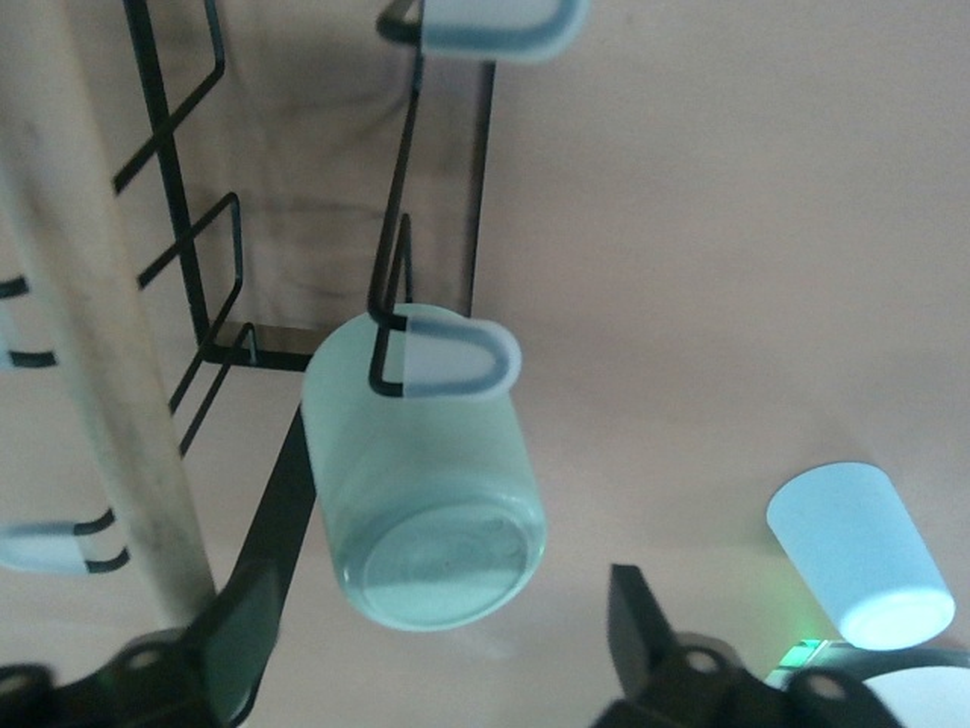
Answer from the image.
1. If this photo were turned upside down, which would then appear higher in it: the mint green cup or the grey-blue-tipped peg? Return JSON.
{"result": "the mint green cup"}
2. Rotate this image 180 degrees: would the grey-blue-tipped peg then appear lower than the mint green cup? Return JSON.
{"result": "yes"}
